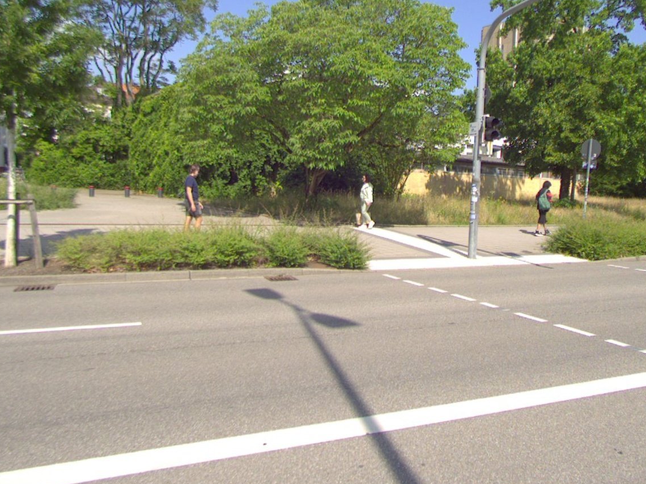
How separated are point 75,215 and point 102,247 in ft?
28.0

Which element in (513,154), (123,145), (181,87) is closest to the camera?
(181,87)

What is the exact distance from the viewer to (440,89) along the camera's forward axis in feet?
57.6

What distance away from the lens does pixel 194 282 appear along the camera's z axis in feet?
29.5

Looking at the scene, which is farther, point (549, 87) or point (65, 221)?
point (549, 87)

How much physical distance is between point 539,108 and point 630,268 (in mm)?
15683

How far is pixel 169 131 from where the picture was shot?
27.5 meters

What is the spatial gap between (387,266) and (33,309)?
641cm

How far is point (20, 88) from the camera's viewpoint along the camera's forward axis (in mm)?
8648

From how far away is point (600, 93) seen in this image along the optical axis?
82.8ft

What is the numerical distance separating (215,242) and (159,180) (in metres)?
20.8

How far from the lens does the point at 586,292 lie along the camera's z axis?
29.1 ft

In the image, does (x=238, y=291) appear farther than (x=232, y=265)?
No

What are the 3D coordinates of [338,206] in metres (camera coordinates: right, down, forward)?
(0.57, -1.28, 21.12)

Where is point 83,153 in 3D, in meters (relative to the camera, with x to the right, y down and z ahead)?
(-16.40, -5.91, 38.80)

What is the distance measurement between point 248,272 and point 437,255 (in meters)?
4.96

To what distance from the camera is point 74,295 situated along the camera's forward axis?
784 cm

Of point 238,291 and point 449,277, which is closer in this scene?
point 238,291

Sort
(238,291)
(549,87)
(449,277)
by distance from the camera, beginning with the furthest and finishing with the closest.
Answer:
(549,87) > (449,277) > (238,291)

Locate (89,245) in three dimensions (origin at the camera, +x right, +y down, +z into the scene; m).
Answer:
(-3.84, 0.04, 9.42)

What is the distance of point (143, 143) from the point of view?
3155cm

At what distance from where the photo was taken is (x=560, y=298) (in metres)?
8.26

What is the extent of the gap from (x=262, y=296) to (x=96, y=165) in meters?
34.6
